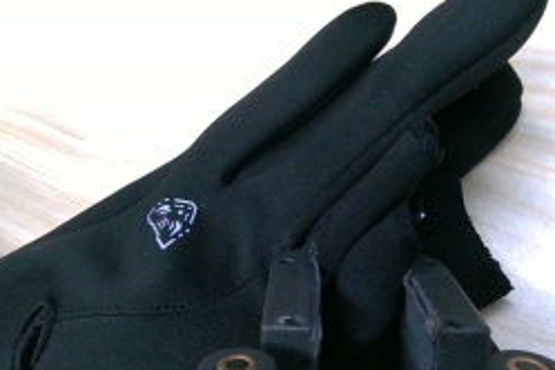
What gripper opening do I need for the small white logo? (in m) Answer: 0.013
distance from camera to the small white logo? (in m) Answer: 0.120
Not the pixel distance, the real one: how far is the small white logo at (x=172, y=221) from the glove at (x=201, y=252)? (in m) Answer: 0.013
